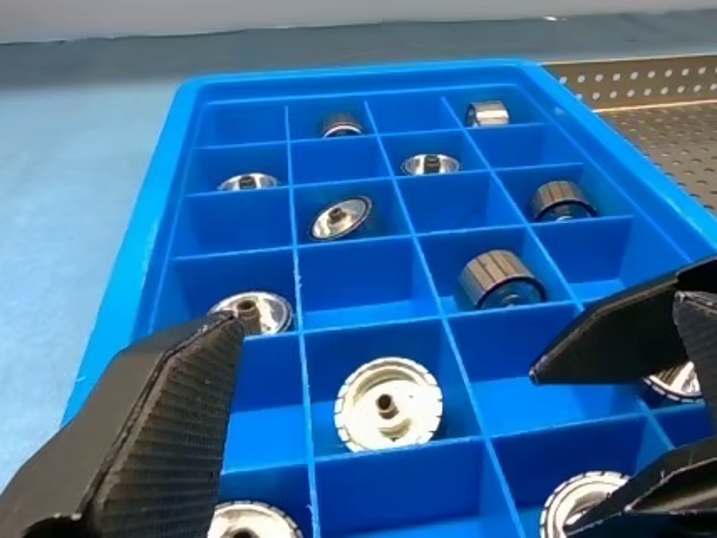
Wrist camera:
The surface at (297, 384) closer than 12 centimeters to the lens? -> No.
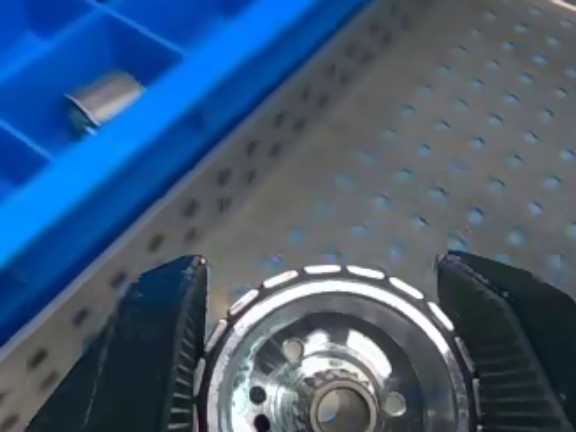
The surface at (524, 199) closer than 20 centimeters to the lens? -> No.
